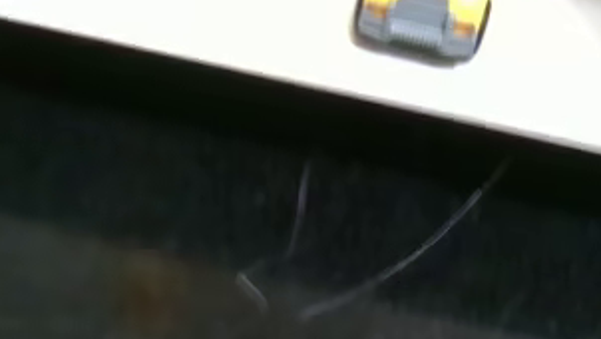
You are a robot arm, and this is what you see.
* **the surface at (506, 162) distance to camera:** 0.420 metres
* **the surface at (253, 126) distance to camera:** 0.424 metres
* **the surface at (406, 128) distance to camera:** 0.438 metres
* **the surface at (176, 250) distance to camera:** 0.340 metres
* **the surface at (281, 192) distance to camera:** 0.380 metres
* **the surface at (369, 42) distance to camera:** 0.334 metres
